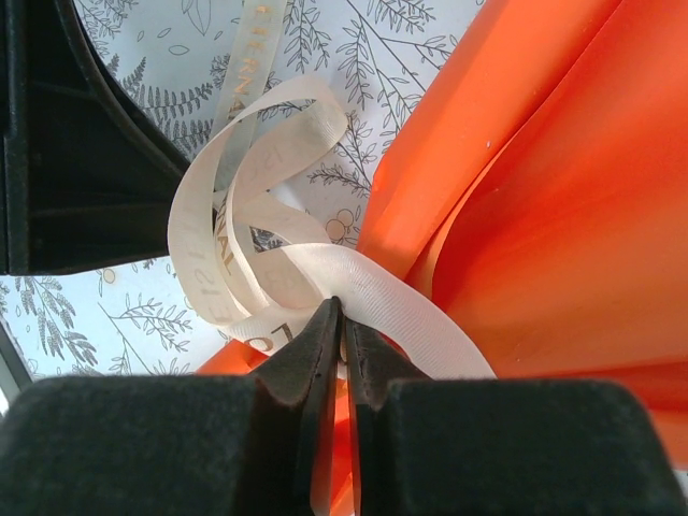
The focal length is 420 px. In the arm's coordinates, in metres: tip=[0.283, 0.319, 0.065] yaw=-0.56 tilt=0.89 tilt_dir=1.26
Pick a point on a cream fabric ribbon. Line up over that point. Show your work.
Cream fabric ribbon: at (261, 296)
Spot straight below the gripper: (374, 295)
Gap right in the image ≈ -0.029 m
Gap up in the image ≈ 0.004 m
Image right, in the arm's axes = (cos(yaw), sin(yaw)) = (cos(-0.56), sin(-0.56)) = (0.847, -0.531)
Image up, in the arm's axes = (-sin(yaw), cos(yaw)) = (0.531, 0.847)
Move = gap right × image right + gap up × image up = -0.029 × (0.847, -0.531) + 0.004 × (0.531, 0.847) = (-0.022, 0.019) m
New position = tip + move = (0.283, 0.319) + (-0.022, 0.019) = (0.261, 0.338) m
Length of the move = √((-0.022)² + 0.019²) = 0.029 m
Lined up already (within 0.02 m)? 0.029 ≥ 0.02, so no
